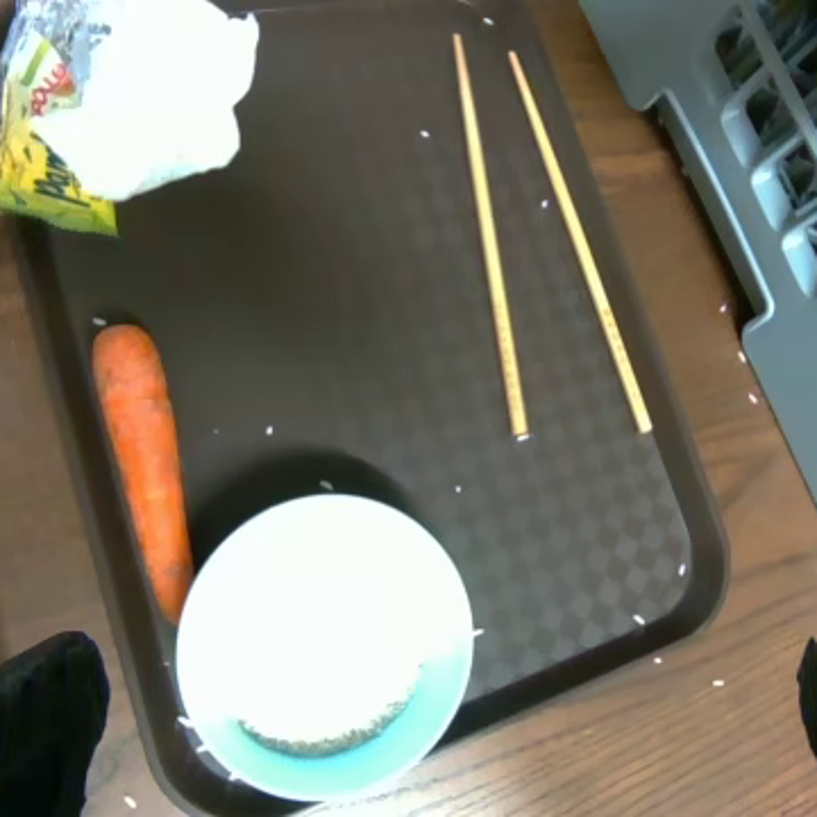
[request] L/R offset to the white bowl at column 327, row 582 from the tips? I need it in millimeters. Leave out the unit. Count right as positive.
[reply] -58
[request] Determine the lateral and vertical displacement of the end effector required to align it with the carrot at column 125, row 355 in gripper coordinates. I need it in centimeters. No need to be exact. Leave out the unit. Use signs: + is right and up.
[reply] [-14, -5]
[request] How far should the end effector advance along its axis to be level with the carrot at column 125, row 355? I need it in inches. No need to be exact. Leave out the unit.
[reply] 9
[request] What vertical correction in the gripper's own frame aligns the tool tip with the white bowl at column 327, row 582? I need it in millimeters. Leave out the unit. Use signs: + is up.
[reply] -143
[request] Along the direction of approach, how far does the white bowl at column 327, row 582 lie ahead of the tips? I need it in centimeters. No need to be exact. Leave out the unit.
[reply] 19
